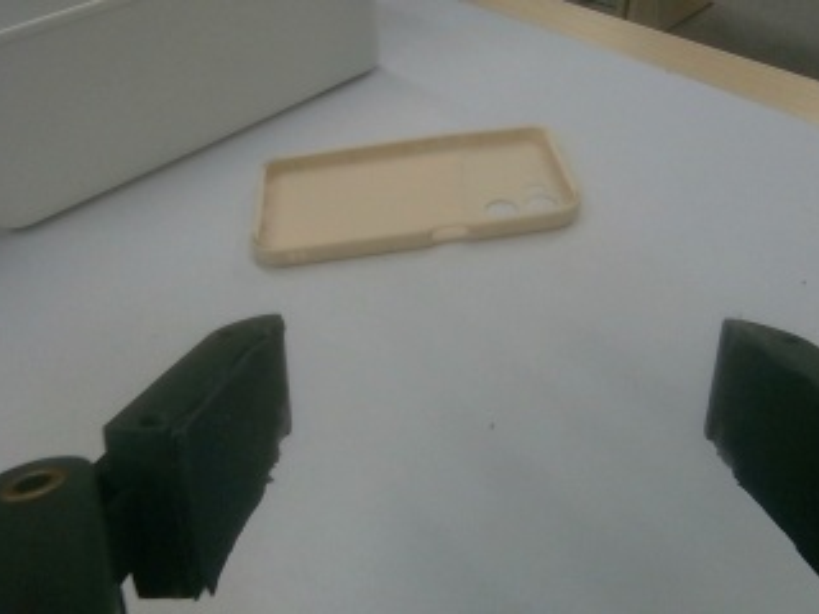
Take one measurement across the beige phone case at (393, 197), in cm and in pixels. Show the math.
Real size ≈ 16.8 cm
Edge pixels: (256, 216), (568, 173)
Apparent size = √((568 - 256)² + (216 - 173)²) = 315 px
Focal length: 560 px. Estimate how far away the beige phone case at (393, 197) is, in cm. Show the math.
Distance from the camera = focal length × real size / apparent size = 560 × 16.8 / 315 = 29.9 cm
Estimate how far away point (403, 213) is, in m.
0.291
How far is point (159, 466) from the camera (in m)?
0.064
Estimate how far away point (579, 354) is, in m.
0.230
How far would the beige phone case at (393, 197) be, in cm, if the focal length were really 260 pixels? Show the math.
Distance from the camera = focal length × real size / apparent size = 260 × 16.8 / 315 = 13.9 cm
